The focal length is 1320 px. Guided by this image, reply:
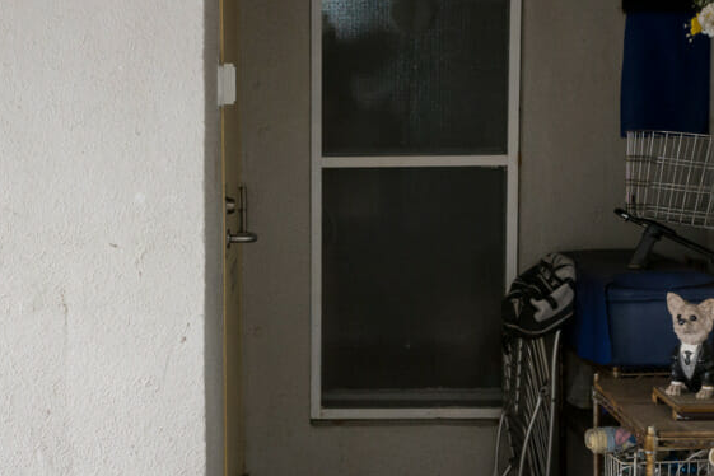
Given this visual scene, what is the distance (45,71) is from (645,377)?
1.90m

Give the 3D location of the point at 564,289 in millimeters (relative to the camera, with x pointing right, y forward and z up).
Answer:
(647, 4144, -161)

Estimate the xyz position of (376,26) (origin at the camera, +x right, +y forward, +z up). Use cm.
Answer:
(6, 455, 73)

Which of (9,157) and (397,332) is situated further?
(397,332)

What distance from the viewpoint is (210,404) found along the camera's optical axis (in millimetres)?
3364

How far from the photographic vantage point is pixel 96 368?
3.22 m

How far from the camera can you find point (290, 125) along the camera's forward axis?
14.9 feet

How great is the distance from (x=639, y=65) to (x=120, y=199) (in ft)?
6.87

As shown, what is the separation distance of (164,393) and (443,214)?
1.66 metres

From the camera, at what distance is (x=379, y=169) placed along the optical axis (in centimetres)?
459

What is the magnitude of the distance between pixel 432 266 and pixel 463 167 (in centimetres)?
37

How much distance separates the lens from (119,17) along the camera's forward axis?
3139 mm

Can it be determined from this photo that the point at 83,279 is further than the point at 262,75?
No

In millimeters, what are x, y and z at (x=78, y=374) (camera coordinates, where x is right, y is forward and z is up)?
(-687, 3221, -337)

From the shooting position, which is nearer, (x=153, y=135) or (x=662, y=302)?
(x=153, y=135)

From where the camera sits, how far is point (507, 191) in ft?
15.1

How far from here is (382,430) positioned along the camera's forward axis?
15.3 feet

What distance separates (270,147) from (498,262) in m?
0.90

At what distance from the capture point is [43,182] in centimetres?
318

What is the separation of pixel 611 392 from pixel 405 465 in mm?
1200

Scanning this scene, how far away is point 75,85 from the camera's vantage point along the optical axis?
3.16m
